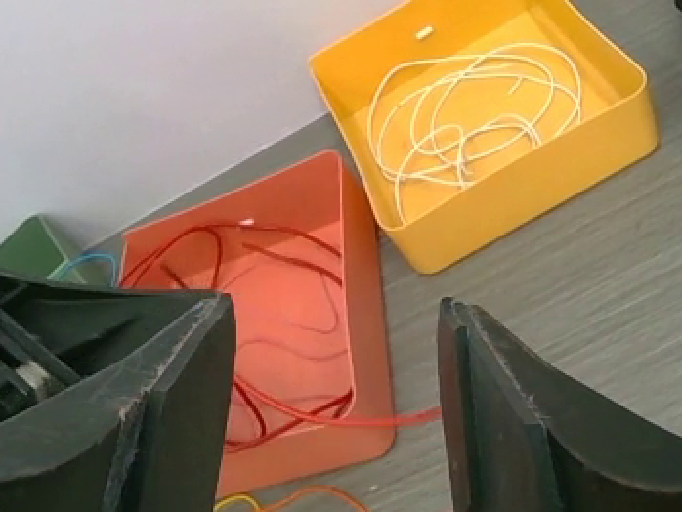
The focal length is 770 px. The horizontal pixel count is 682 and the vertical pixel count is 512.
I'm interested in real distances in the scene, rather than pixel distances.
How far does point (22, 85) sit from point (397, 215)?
0.300 metres

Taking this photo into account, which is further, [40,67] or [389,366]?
[40,67]

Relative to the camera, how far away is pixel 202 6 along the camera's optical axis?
0.558 meters

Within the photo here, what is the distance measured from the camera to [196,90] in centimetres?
61.0

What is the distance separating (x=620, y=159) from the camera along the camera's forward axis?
0.473 m

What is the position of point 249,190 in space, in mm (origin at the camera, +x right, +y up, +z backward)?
(-65, 47, -542)

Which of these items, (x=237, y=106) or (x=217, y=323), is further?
(x=237, y=106)

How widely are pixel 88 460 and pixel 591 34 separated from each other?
484 mm

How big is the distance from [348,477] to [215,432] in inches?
13.39

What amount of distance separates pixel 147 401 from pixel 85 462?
2.1cm

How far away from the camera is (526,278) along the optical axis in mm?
474

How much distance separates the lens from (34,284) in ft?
1.035

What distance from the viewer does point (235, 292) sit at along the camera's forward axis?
0.585 m

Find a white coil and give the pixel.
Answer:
(475, 118)

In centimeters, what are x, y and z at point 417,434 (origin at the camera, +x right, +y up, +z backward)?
(4.5, -10.4, -45.0)

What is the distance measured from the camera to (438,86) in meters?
0.599

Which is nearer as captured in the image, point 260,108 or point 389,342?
point 389,342

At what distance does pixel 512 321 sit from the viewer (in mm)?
462
